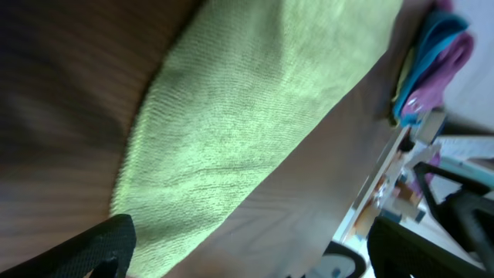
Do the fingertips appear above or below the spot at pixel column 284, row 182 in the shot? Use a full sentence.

In the shot, the fingertips are below the spot at pixel column 284, row 182.

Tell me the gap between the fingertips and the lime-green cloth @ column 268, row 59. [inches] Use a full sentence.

The Euclidean distance from the gripper fingertips to the lime-green cloth is 4.2 in.

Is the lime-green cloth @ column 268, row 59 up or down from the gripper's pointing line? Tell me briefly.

Shift up.

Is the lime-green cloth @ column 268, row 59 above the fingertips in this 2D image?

Yes.

